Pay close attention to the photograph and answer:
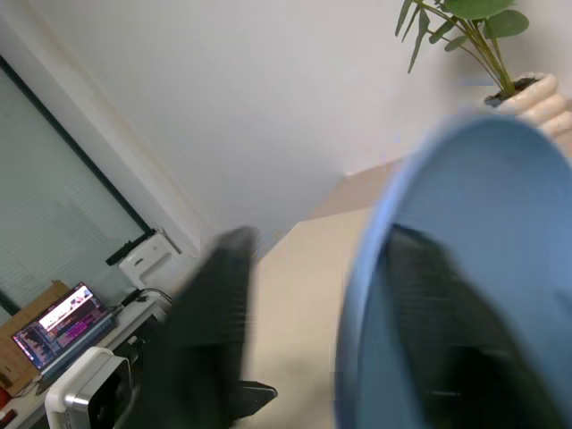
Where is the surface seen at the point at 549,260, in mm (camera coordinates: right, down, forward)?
(117, 19, 154)

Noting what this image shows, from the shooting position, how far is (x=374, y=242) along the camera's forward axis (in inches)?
3.29

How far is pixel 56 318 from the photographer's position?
1541mm

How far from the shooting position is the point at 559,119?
0.463 metres

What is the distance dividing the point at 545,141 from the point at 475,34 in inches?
17.43

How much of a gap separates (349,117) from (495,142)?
689 mm

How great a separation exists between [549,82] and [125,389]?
1.884ft

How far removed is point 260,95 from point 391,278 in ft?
2.902

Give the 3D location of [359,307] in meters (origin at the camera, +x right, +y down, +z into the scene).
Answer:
(0.017, 0.020, 0.080)

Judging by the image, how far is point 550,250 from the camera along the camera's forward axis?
0.154 metres

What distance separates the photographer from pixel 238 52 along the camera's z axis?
2.807 feet

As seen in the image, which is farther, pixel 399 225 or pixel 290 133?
pixel 290 133

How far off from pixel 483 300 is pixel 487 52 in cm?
54.4

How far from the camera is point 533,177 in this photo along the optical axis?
0.479 ft

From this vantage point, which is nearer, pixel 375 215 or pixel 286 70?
pixel 375 215

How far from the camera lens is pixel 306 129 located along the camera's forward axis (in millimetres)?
876

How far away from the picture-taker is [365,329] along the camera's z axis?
8.3 centimetres

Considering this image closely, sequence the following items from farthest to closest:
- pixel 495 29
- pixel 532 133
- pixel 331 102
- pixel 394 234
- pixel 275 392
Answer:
pixel 331 102 → pixel 495 29 → pixel 275 392 → pixel 532 133 → pixel 394 234

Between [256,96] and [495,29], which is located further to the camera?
[256,96]

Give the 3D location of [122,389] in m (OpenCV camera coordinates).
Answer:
(-0.099, 0.107, 0.217)

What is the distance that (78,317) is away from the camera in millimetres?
1579

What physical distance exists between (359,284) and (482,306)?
0.081 ft

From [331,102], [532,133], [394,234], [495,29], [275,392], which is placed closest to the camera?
[394,234]
